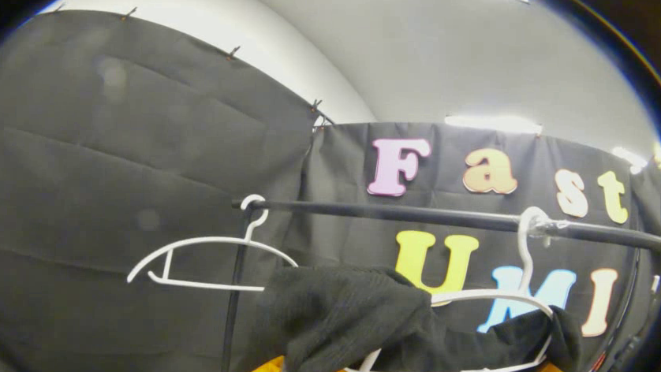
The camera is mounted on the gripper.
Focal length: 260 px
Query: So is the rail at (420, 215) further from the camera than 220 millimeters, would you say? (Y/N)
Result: Y.
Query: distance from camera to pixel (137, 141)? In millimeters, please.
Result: 688 millimeters.
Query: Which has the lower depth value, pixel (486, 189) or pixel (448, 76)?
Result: Pixel (486, 189).
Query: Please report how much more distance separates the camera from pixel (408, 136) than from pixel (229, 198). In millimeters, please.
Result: 281 millimeters.
